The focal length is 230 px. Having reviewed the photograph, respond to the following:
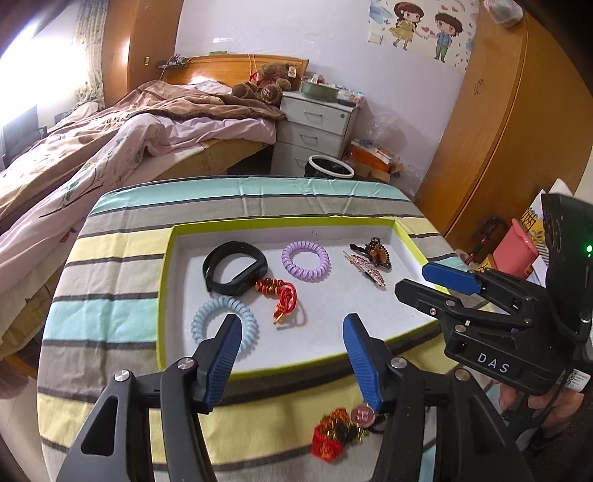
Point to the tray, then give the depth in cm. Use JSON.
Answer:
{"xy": [169, 259], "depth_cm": 18.9}

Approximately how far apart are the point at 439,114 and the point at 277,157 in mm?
1173

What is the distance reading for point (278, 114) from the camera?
1061 millimetres

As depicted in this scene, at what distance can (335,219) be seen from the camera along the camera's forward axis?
26.8 centimetres

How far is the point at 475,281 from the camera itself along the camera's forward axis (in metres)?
0.147

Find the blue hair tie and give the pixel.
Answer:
(222,322)

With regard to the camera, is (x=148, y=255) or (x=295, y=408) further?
(x=148, y=255)

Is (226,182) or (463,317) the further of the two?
(226,182)

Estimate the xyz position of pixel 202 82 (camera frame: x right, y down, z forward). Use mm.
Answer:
(-738, -1434, 1317)

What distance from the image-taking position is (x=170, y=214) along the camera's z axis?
26.6cm

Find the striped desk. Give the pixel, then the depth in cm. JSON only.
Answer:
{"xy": [111, 315], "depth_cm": 15.5}

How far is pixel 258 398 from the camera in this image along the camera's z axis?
0.146 meters

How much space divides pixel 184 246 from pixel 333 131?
113.1 centimetres

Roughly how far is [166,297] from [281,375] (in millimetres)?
112

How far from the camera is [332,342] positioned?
0.188 m

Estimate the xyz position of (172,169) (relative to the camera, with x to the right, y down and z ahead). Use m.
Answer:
(-0.415, -0.306, 0.658)

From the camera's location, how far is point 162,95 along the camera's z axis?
1157mm

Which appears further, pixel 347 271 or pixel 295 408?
pixel 347 271

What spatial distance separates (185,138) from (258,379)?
856mm

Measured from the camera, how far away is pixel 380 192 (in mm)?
413
